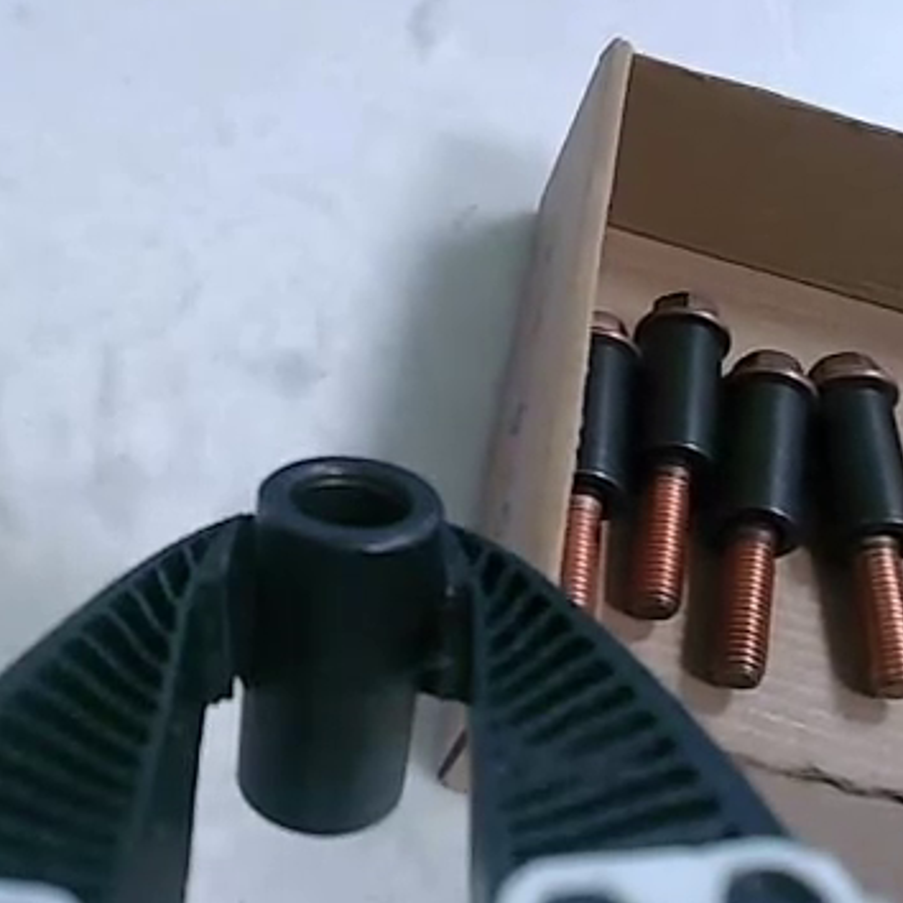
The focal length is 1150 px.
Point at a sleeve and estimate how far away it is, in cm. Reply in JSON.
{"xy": [345, 646], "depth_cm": 12.6}
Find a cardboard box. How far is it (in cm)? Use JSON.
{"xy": [873, 212], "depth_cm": 26.9}
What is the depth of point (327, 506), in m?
0.139
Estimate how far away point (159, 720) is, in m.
0.098
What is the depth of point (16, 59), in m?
0.287
